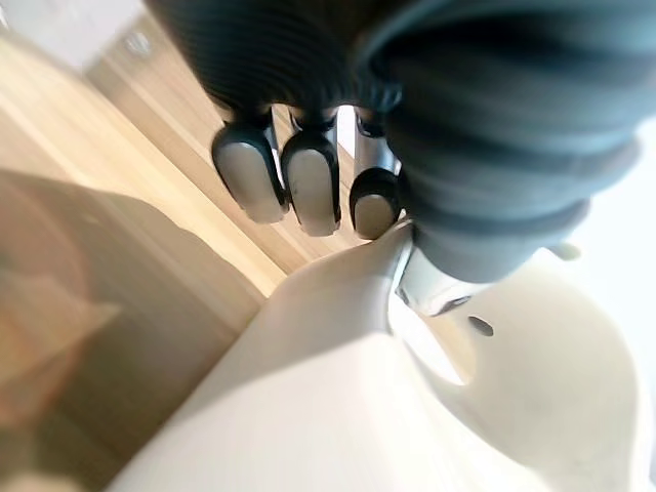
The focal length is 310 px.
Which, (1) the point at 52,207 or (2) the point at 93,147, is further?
(2) the point at 93,147

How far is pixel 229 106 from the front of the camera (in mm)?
73

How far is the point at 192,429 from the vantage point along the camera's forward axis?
0.079 meters

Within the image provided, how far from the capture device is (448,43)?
4.5 centimetres

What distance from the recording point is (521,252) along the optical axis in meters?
0.063

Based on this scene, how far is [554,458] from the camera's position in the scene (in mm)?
129

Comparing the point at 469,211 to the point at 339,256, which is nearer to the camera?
the point at 469,211

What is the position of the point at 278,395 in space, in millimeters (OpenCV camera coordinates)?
(-14, 34, 75)

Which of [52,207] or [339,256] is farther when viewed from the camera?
[339,256]

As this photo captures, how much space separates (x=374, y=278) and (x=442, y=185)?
0.033 meters

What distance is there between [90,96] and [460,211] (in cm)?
13.4

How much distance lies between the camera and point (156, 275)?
6.7 cm

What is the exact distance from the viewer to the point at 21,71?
3.34 inches

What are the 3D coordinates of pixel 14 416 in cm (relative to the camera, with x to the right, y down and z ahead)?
(-4.7, 2.4, 4.4)

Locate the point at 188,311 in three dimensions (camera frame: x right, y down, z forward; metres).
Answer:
(-0.032, 0.012, 0.067)

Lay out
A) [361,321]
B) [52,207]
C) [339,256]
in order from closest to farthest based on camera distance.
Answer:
1. [52,207]
2. [361,321]
3. [339,256]

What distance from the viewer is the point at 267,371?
3.20 inches

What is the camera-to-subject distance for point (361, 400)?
0.221 feet

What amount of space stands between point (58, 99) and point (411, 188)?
10.6cm

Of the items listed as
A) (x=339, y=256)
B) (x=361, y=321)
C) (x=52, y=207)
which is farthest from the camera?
(x=339, y=256)

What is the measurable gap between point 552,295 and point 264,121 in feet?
0.492

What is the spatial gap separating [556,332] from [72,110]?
211 millimetres

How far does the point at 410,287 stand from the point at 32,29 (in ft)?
0.575
